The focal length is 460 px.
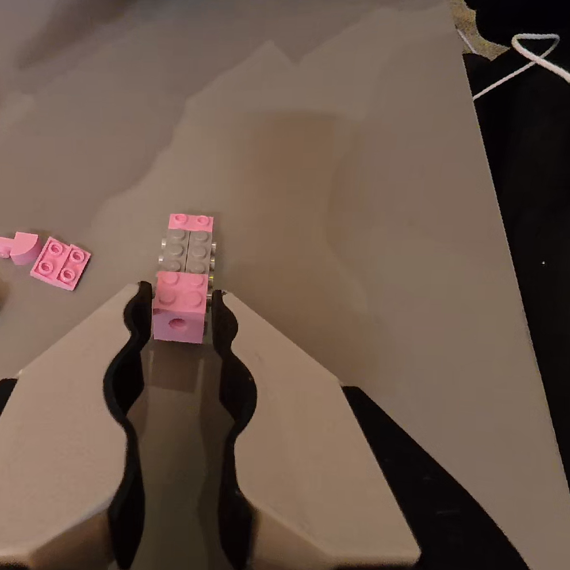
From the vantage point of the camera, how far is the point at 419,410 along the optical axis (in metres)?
0.177

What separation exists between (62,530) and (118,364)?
0.134ft

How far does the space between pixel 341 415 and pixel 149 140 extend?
0.153 meters

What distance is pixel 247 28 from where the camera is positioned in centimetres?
23.9

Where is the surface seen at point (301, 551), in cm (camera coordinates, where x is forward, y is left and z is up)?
(6.3, -0.2, -3.8)

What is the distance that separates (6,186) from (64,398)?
4.90 inches

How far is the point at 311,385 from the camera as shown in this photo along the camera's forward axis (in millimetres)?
96

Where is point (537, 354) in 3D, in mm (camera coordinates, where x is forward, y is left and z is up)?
(201, -94, -29)

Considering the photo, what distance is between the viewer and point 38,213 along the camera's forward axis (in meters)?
0.167

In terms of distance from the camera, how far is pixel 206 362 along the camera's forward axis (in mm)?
161

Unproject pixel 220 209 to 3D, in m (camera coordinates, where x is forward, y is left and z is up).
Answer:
(0.191, 0.028, 0.030)

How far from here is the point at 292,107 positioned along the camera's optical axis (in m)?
0.225

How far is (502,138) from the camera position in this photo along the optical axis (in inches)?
10.04

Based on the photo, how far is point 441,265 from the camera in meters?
0.209

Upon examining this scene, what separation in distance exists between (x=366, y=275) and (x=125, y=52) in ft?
0.480

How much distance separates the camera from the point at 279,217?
0.197 meters
